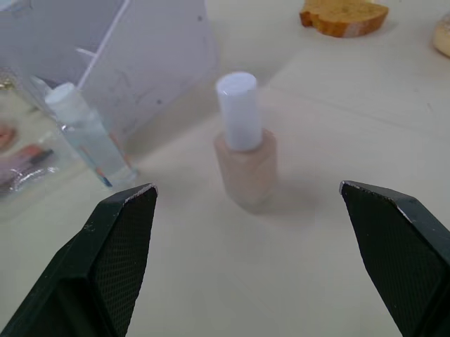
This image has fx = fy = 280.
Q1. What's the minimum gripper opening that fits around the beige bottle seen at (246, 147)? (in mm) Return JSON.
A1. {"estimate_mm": 39}

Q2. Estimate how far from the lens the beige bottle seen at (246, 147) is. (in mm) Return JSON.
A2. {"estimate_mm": 177}

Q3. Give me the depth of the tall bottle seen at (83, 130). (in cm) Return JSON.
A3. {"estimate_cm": 20}

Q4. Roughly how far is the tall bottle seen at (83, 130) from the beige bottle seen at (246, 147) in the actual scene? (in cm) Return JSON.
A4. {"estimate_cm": 12}

